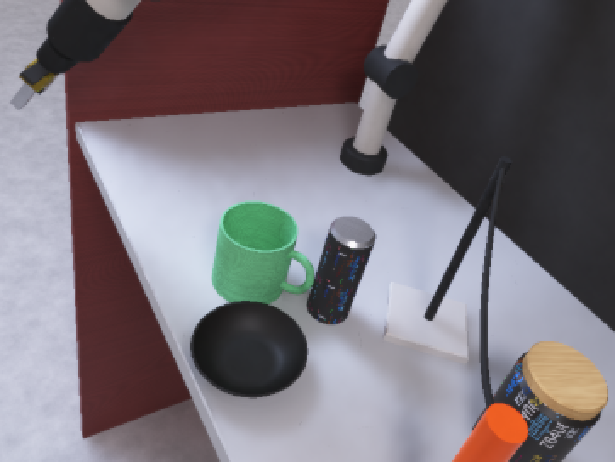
Please tell me the depth of the can @ (340, 269) as seen from the camera. Answer in cm. -> 60.6 cm.
I want to know how far the mug @ (257, 267) is from the camera. Answer in cm. -> 62.3 cm.
Measured from the camera, is the jar @ (549, 408) farther than the bowl @ (248, 349)? Reply YES or NO. -> NO.
whats closer to the camera the spot at pixel (94, 46) or the spot at pixel (250, 316) -> The spot at pixel (94, 46).
Which is closer to where the photo was taken from, the spot at pixel (152, 364) or the spot at pixel (595, 437)? -> The spot at pixel (595, 437).
camera to the spot at pixel (208, 357) distance pls
Answer in cm. -> 59.0 cm.
Work out how far the spot at pixel (289, 184) is from the camera's viewpoint. Answer in cm. -> 87.9 cm.
